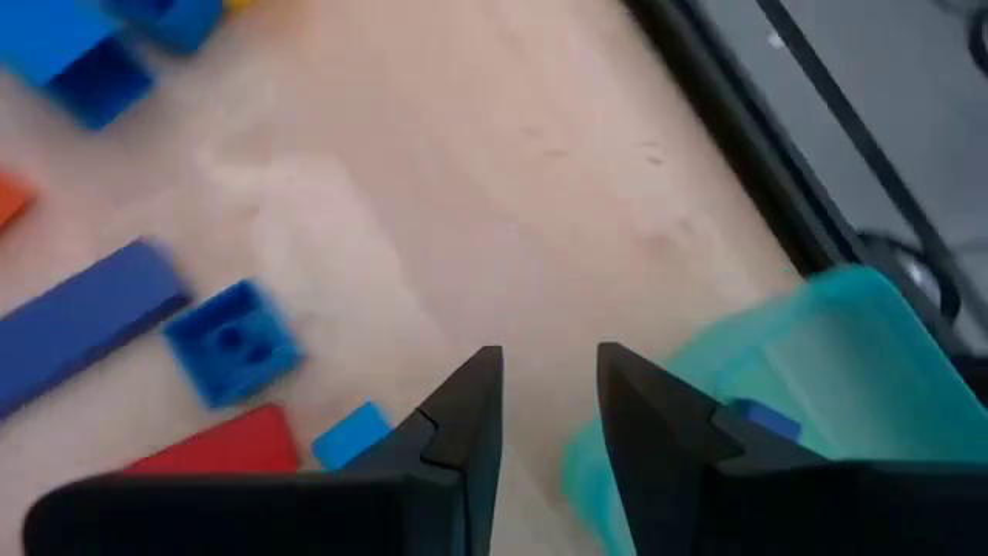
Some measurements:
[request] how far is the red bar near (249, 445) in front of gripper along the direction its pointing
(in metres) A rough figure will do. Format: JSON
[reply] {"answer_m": 0.04}
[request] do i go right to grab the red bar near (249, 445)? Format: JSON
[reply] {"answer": false}
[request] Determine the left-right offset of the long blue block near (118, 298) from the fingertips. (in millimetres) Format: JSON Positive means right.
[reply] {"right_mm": -137}
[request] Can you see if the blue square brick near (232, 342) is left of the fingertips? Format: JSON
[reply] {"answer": true}
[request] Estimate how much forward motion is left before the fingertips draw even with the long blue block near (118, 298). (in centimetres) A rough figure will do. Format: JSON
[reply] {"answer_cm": 6}
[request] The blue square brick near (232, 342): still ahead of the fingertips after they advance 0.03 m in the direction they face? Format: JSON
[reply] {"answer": true}
